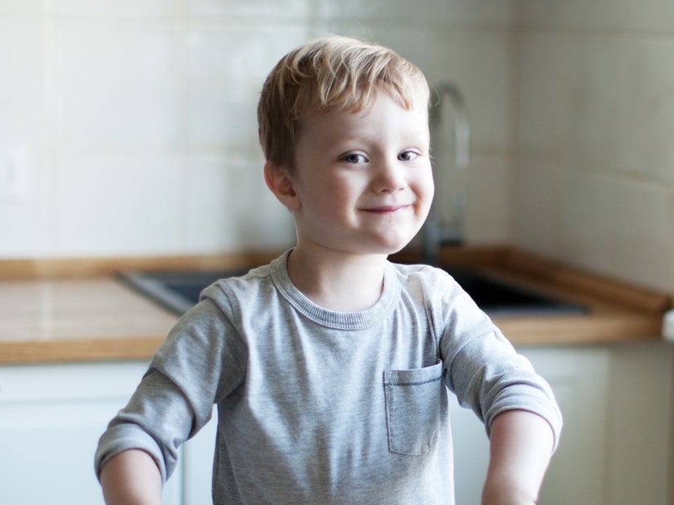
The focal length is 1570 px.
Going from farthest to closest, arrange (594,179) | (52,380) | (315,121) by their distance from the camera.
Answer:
(594,179) → (52,380) → (315,121)

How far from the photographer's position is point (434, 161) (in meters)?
2.68

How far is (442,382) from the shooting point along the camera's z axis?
4.35ft

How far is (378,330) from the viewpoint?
1304 millimetres

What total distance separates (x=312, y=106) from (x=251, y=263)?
1389 mm

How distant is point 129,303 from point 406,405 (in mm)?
1045

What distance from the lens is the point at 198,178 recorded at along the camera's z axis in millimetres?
2609

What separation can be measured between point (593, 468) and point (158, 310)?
661mm

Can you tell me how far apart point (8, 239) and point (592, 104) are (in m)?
0.95

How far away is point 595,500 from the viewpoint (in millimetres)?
2258

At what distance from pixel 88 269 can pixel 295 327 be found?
1.33 metres

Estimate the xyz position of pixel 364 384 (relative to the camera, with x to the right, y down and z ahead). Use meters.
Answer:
(0.02, 0.11, 1.29)

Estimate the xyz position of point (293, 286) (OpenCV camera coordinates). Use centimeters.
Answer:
(-4, 3, 131)

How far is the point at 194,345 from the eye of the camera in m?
1.27

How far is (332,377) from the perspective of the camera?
4.22 feet

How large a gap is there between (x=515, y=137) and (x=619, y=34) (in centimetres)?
43

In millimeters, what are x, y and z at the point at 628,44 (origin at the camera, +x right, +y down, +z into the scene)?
(439, -315, 2349)

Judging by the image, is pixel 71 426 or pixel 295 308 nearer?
pixel 295 308

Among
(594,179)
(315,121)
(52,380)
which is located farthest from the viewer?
(594,179)

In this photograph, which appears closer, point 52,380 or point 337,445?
point 337,445

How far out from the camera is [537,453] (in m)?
1.18

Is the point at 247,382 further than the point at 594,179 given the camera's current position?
No

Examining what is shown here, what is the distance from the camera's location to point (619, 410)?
88.1 inches
